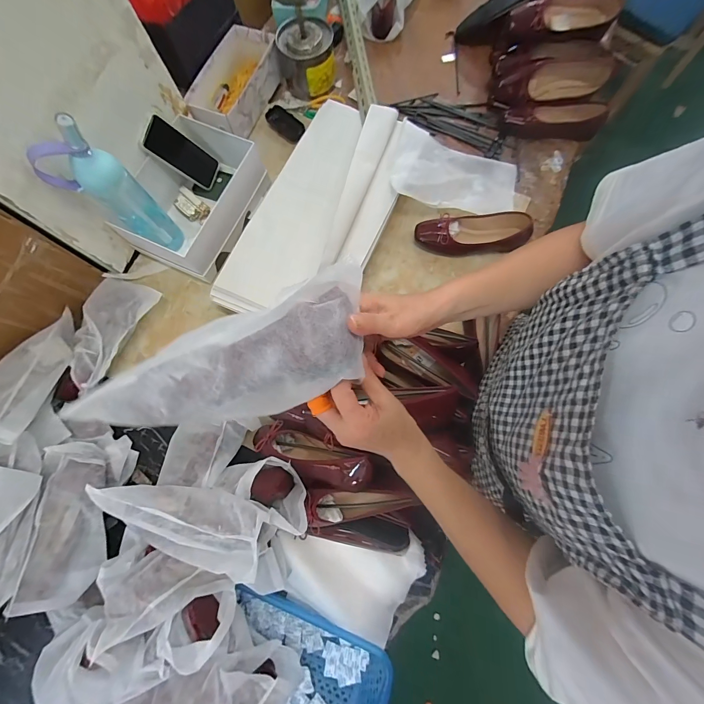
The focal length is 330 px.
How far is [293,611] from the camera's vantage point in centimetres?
57.6

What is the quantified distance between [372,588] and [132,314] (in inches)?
28.14

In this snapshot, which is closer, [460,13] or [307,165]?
[307,165]

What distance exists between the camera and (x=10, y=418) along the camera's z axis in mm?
530

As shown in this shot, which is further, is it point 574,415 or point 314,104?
point 314,104

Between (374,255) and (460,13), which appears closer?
(374,255)

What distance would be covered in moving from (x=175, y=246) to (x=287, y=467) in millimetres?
593

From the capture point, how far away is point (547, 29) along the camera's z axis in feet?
2.454

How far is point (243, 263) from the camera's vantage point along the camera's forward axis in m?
0.722

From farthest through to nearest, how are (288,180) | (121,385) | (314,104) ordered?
(314,104) → (288,180) → (121,385)

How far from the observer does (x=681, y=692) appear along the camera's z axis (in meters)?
0.180

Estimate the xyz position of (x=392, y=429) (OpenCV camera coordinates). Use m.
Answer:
(0.039, 0.076, 0.326)

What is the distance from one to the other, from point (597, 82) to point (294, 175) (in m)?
0.769

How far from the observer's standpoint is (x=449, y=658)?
1.221 metres

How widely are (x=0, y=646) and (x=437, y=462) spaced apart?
939 millimetres

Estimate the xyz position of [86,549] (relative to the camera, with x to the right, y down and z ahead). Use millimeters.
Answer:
(-477, 356, 598)

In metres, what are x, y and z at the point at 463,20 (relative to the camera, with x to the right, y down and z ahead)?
(0.314, -0.934, 0.938)

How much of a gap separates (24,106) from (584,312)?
775 mm

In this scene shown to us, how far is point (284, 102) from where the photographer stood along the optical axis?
91.0cm

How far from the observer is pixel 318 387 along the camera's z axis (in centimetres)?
29.7

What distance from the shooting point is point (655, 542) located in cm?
19.0

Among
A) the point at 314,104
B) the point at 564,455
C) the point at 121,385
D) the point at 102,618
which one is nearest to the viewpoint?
the point at 564,455

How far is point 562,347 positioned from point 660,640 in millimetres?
192
